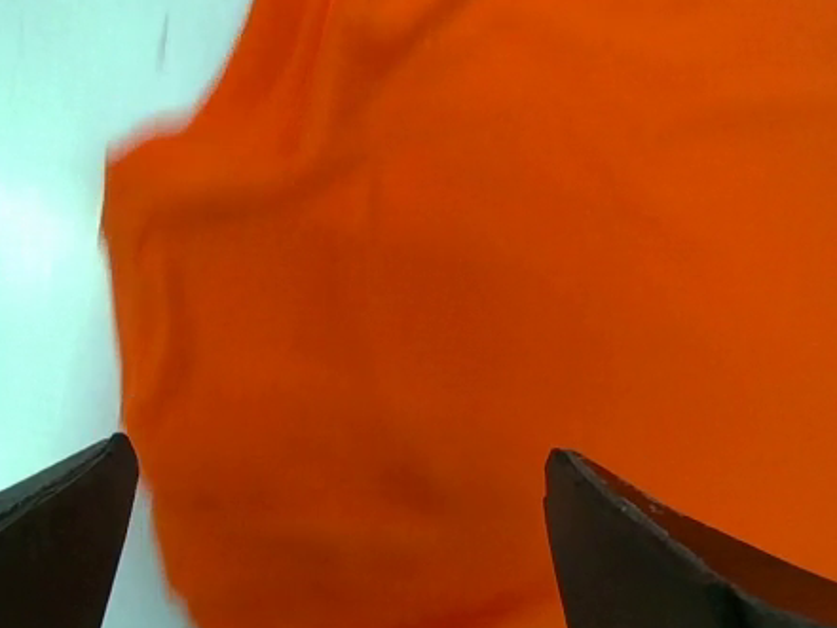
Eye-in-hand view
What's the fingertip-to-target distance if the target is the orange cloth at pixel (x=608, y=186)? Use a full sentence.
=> Measured from the fingertips, the orange cloth at pixel (x=608, y=186) is 7.9 inches away.
